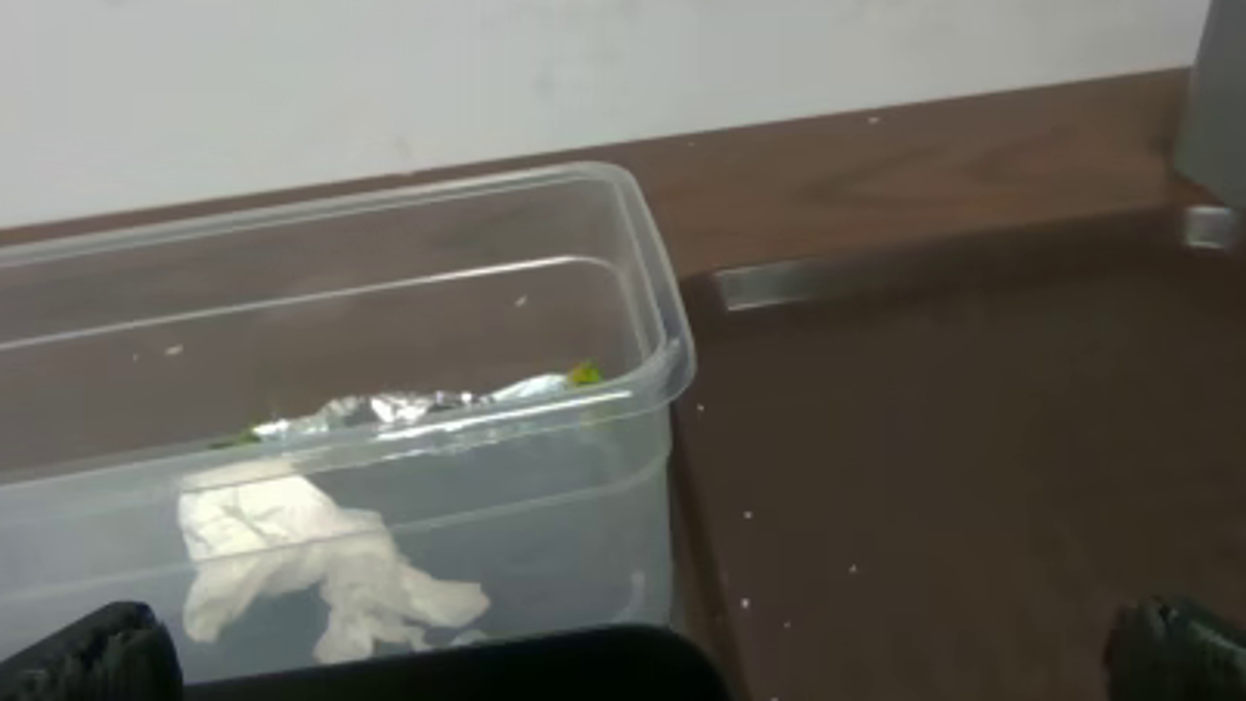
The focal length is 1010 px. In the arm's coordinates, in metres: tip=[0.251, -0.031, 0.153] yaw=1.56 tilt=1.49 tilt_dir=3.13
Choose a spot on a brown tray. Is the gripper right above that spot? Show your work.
Brown tray: pixel (1033, 482)
Where the gripper would land: below the image
Offset right in the image ≈ 0.125 m
Offset up in the image ≈ 0.195 m
Image right, in the arm's axes = (cos(yaw), sin(yaw)) = (cos(1.56), sin(1.56)) = (0.011, 1.000)
Image up, in the arm's axes = (-sin(yaw), cos(yaw)) = (-1.000, 0.011)
Move = offset right · image right + offset up · image up = 0.125 · (0.011, 1.000) + 0.195 · (-1.000, 0.011) = (-0.194, 0.127) m
Target = tip + move = (0.251, -0.031) + (-0.194, 0.127) = (0.057, 0.096) m
Length of the move = √((-0.194)² + 0.127²) = 0.232 m
Lined up (within 0.02 m)? 0.232 ≥ 0.02, so no
